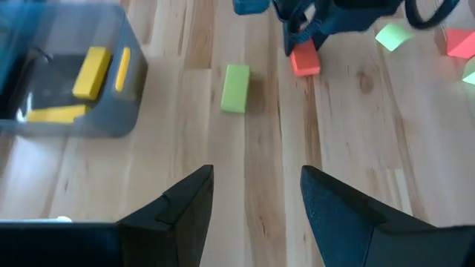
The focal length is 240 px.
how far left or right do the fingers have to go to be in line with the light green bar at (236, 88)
Left 1.4 cm.

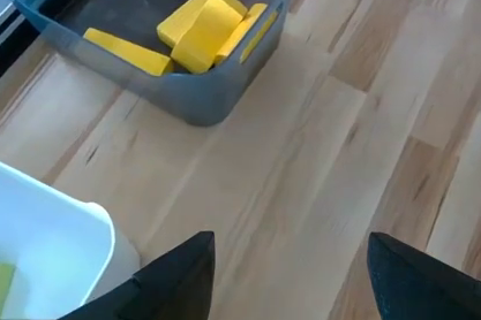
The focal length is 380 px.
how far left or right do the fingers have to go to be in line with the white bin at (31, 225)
Left 17.4 cm.

